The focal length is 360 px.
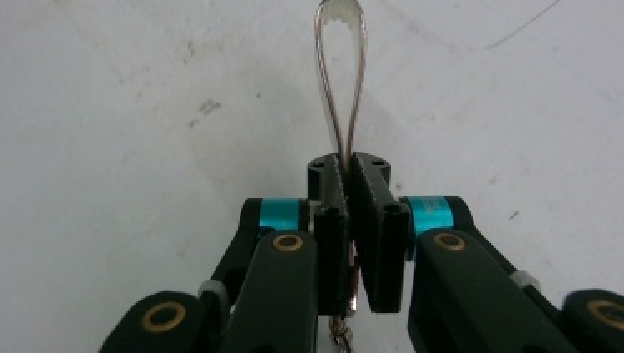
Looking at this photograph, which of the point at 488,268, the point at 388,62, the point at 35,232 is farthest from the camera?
the point at 388,62

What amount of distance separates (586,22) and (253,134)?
0.169 m

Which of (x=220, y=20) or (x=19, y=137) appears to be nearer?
(x=19, y=137)

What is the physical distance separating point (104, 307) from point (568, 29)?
229mm

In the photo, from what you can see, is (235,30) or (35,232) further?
(235,30)

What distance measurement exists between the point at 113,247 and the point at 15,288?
3.3cm

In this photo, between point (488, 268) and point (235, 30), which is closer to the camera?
point (488, 268)

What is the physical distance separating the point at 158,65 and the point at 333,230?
120mm

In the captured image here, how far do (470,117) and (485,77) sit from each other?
0.023 meters

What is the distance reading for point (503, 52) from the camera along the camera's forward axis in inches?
6.51

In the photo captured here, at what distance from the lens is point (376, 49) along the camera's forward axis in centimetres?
16.3

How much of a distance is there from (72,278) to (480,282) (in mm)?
127

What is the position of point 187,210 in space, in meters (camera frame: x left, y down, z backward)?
(0.046, 0.013, -0.132)

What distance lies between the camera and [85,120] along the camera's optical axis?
5.68 inches

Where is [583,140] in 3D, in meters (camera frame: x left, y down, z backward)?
(-0.112, -0.015, -0.150)

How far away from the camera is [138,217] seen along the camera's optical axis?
131mm

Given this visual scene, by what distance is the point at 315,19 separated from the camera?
163 millimetres

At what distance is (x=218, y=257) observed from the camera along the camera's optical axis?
4.99 inches

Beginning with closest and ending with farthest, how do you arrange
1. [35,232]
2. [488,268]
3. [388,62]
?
[488,268], [35,232], [388,62]

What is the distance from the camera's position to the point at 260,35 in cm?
16.3

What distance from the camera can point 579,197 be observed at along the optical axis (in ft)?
0.460

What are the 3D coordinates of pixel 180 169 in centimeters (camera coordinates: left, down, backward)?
(5.0, -0.3, -13.8)

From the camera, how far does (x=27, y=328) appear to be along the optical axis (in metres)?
0.116
